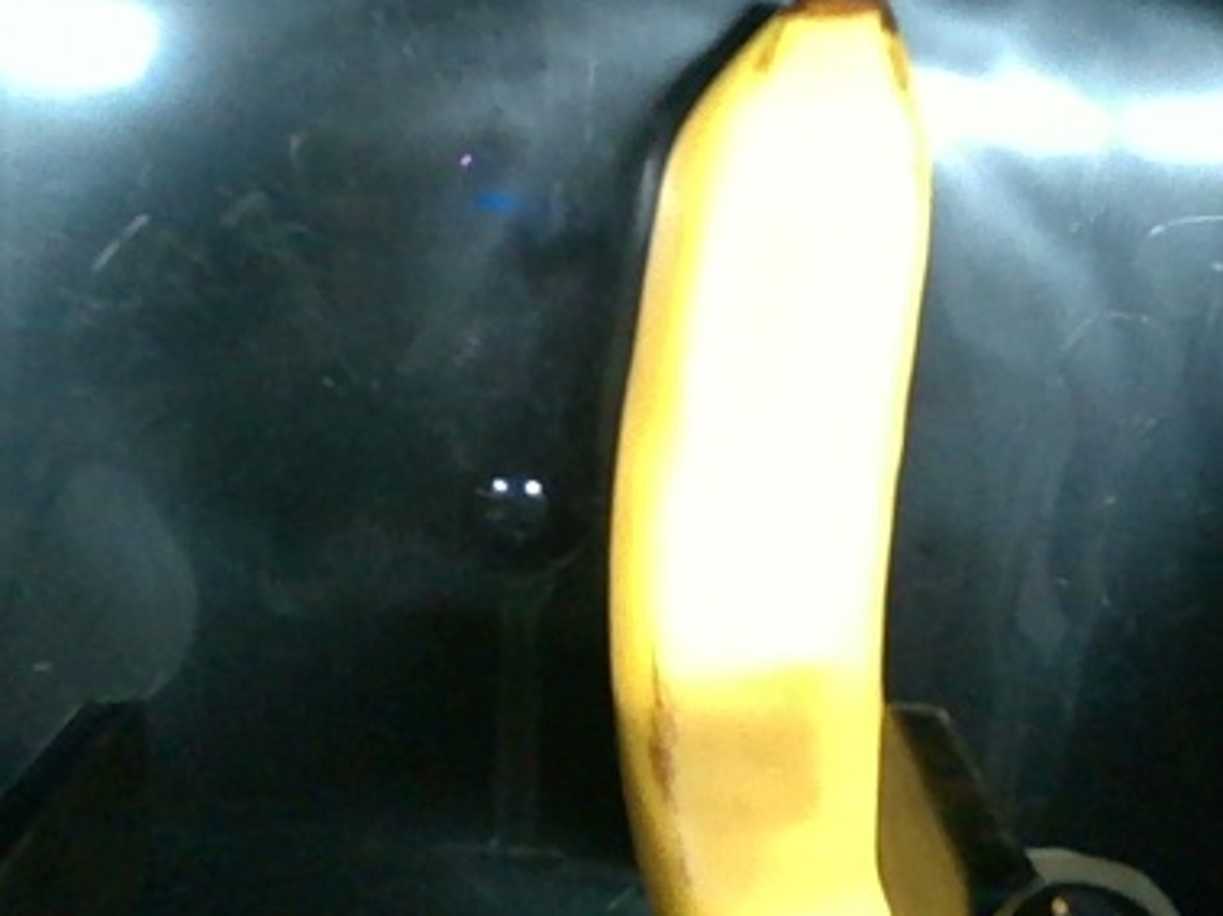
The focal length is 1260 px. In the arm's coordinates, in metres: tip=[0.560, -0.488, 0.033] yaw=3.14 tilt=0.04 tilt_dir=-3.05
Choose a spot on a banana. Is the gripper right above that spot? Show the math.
Banana: at (776, 485)
Spot straight below the gripper: (517, 679)
Error right in the image ≈ 0.034 m
Error up in the image ≈ 0.041 m
Image right, in the arm's axes = (cos(yaw), sin(yaw)) = (cos(3.14), sin(3.14)) = (-1.000, 0.002)
Image up, in the arm's axes = (-sin(yaw), cos(yaw)) = (-0.002, -1.000)
Move = error right × image right + error up × image up = 0.034 × (-1.000, 0.002) + 0.041 × (-0.002, -1.000) = (-0.034, -0.041) m
New position = tip + move = (0.560, -0.488) + (-0.034, -0.041) = (0.526, -0.529) m
Length of the move = √((-0.034)² + (-0.041)²) = 0.053 m
Lined up (within 0.02 m)? 0.053 ≥ 0.02, so no
